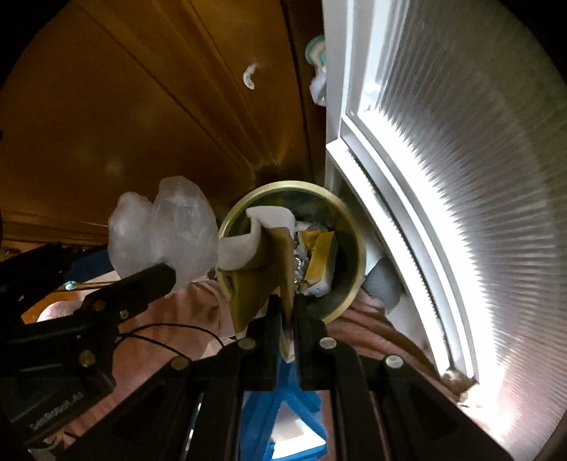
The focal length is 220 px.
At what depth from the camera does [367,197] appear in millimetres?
163

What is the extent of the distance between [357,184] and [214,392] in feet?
0.548

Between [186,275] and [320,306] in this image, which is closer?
[186,275]

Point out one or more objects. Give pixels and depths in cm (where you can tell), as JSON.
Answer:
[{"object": "plastic wad", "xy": [166, 230]}, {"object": "wrapper", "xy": [262, 283], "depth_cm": 12.3}]

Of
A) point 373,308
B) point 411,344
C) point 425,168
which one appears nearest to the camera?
point 425,168

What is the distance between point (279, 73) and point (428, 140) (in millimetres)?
133

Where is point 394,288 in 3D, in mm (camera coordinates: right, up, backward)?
(222, -90, -390)

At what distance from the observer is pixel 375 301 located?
0.343 metres

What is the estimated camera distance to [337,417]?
43 millimetres

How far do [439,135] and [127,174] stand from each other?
24.2cm

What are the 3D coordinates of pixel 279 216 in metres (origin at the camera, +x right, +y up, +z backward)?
(-0.003, 0.017, -0.133)

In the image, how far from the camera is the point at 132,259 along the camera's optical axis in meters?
0.098

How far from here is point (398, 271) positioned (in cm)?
16.3

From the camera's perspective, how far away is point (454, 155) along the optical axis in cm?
7.5

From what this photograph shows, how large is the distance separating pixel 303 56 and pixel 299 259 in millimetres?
415

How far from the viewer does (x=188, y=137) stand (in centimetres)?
16.9

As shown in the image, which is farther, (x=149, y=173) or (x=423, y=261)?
(x=149, y=173)

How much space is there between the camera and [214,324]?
1.411 ft
